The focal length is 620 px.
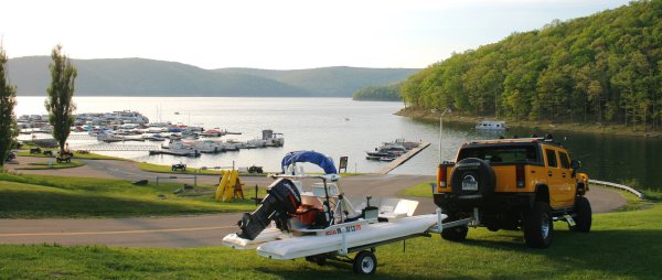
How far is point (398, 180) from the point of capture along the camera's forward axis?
1892 inches

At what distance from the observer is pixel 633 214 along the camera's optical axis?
2331 cm

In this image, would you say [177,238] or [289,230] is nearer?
[289,230]

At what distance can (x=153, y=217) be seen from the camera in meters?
24.0

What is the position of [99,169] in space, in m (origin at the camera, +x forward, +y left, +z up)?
(54.44, 20.25, -2.56)

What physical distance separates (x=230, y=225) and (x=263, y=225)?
34.1 ft

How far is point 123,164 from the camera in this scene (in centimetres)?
6031

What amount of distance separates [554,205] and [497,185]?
2.32 m

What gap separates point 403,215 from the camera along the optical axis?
14.5 m

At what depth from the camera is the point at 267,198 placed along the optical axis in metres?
12.6

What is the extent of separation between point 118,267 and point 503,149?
10060mm

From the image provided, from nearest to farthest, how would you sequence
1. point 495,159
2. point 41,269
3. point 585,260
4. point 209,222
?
point 41,269
point 585,260
point 495,159
point 209,222

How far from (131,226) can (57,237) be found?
11.1ft

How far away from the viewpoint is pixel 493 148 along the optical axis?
1655cm

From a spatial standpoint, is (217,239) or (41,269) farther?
(217,239)

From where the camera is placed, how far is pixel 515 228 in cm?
1602

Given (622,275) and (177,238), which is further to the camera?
(177,238)

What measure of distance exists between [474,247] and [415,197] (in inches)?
796

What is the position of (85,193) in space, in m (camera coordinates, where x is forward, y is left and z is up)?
(29.39, 11.61, -2.53)

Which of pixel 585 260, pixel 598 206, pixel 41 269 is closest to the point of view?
pixel 41 269

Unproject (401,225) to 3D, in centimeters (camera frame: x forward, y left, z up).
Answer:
(1383, -156, -190)

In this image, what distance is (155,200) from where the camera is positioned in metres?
30.3

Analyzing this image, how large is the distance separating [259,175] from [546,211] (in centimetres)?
3832
